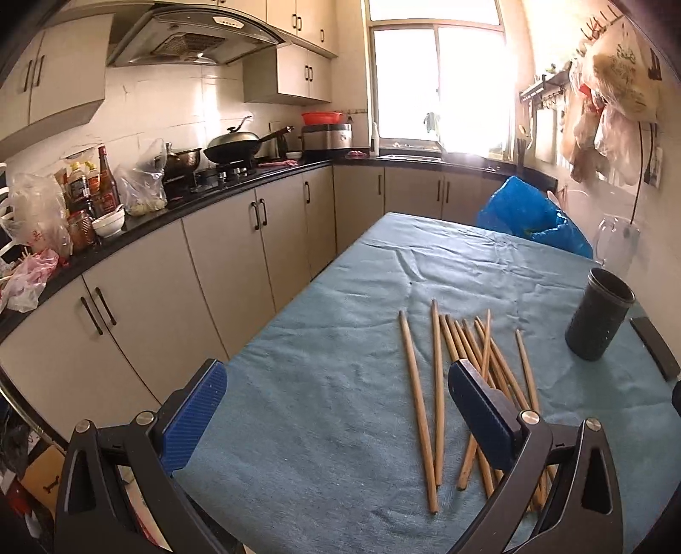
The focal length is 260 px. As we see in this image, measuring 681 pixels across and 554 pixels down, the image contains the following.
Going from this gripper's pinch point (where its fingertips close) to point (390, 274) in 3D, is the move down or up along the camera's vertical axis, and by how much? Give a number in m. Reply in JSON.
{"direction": "up", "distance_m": 0.052}

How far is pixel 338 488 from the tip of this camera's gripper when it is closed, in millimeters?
114

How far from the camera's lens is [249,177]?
1.064 meters

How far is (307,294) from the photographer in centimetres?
36.3

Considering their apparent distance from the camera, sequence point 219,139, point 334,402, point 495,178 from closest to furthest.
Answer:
point 334,402, point 219,139, point 495,178

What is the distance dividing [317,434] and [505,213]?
87.5cm

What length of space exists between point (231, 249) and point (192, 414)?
1017mm

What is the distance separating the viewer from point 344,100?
1797 mm

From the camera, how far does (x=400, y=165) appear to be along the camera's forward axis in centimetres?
143.7

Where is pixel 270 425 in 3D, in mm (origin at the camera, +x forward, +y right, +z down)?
(197, -59, 120)

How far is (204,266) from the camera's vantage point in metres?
0.881

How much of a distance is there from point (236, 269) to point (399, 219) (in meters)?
0.722

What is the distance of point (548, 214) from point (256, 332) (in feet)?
4.543

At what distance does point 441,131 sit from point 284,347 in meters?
1.864

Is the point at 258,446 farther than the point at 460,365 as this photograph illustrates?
Yes

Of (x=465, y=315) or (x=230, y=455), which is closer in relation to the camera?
(x=230, y=455)

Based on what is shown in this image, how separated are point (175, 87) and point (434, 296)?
5.193 feet

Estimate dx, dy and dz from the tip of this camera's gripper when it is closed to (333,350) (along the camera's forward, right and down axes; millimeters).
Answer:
(144, -5, 35)

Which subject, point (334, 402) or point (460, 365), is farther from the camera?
point (334, 402)

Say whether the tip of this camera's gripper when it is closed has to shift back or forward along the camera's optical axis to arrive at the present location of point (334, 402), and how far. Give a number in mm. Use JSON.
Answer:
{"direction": "forward", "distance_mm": 88}

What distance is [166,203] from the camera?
2.432 feet

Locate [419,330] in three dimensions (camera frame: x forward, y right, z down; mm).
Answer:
(298, 96, 54)

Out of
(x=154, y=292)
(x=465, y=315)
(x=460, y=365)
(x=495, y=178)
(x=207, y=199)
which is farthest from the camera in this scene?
(x=495, y=178)

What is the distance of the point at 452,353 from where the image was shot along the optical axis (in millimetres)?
257

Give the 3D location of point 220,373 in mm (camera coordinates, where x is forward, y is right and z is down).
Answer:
(102, -52, 39)

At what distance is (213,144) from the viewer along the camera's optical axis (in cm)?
107.0

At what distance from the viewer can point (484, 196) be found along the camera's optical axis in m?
1.304
